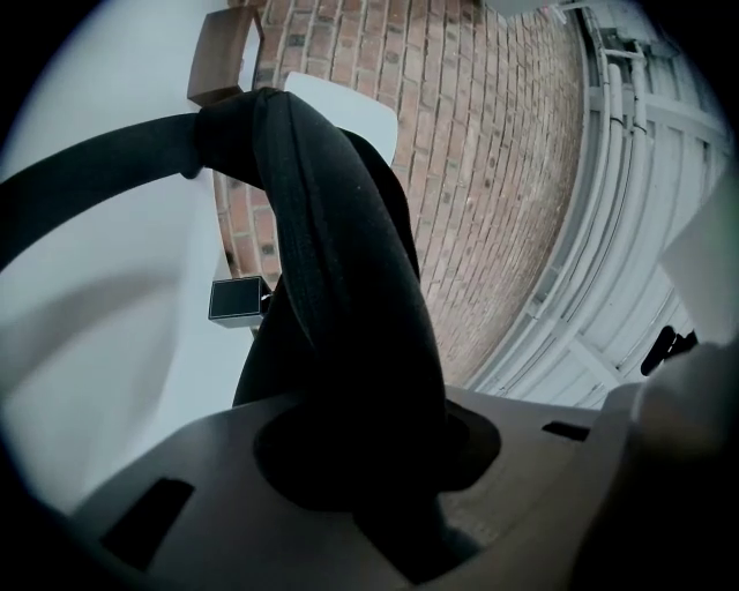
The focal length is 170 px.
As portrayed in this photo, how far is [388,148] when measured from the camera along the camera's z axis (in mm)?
230

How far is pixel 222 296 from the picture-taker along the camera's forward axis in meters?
0.30

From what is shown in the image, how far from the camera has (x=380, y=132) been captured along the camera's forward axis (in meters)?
0.21

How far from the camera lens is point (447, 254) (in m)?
0.63

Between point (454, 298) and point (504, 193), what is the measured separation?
512 millimetres

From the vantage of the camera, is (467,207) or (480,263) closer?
(467,207)

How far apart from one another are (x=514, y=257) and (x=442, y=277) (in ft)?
1.69

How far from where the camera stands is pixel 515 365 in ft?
4.13

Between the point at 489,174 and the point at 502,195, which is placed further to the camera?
the point at 502,195

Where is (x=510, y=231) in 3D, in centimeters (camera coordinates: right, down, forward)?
(66.7, -29.9, 67.1)

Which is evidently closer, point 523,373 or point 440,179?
point 440,179

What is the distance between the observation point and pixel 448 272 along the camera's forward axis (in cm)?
68.5

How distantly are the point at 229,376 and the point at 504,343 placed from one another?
6.424 feet

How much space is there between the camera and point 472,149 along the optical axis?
420 mm

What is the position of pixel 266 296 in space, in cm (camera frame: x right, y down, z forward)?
(-25.0, 0.4, 38.4)

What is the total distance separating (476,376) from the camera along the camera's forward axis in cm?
172.3

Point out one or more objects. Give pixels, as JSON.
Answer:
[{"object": "thick black strap", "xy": [348, 290]}]

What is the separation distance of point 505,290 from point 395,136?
1.09m
